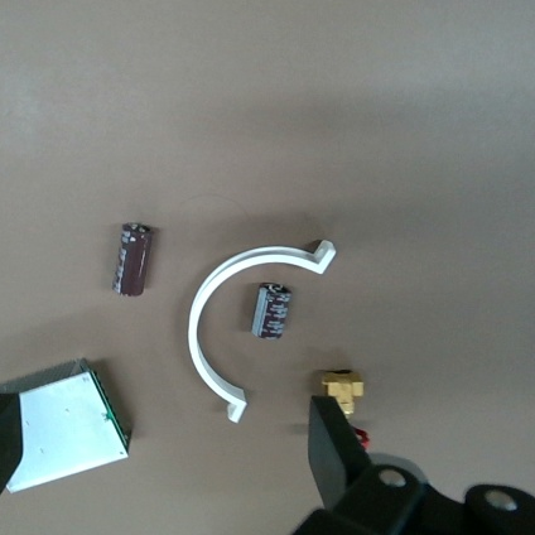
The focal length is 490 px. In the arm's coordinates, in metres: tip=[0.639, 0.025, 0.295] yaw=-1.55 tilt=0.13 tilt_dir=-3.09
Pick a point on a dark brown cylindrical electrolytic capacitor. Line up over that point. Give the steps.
Dark brown cylindrical electrolytic capacitor: at (136, 235)
Going straight down, the gripper lands at: (183, 235)
Gap right in the picture ≈ -0.041 m
Gap up in the picture ≈ 0.006 m
Picture right, in the arm's axes = (cos(yaw), sin(yaw)) = (cos(-1.55), sin(-1.55)) = (0.021, -1.000)
Picture up, in the arm's axes = (-sin(yaw), cos(yaw)) = (1.000, 0.021)
Move = gap right · picture right + gap up · picture up = -0.041 · (0.021, -1.000) + 0.006 · (1.000, 0.021) = (0.005, 0.041) m
Goal = tip + move = (0.639, 0.025) + (0.005, 0.041) = (0.644, 0.066) m
Distance to move = √(0.005² + 0.041²) = 0.041 m
Lined up already (within 0.02 m)? 0.041 ≥ 0.02, so no
